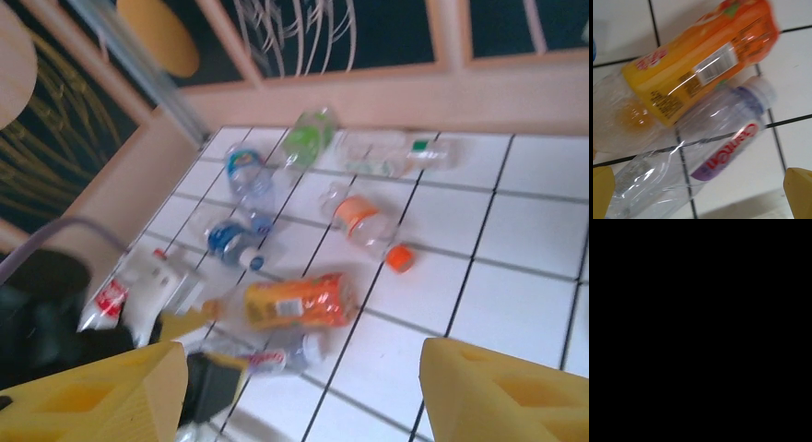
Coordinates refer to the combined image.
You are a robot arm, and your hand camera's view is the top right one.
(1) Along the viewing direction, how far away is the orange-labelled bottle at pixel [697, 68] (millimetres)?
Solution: 133 mm
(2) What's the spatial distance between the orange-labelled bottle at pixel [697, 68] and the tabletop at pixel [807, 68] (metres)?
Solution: 0.141 m
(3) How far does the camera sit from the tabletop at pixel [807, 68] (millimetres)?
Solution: 204 mm
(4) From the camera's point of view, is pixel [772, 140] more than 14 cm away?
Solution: Yep
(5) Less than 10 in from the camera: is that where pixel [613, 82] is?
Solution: Yep
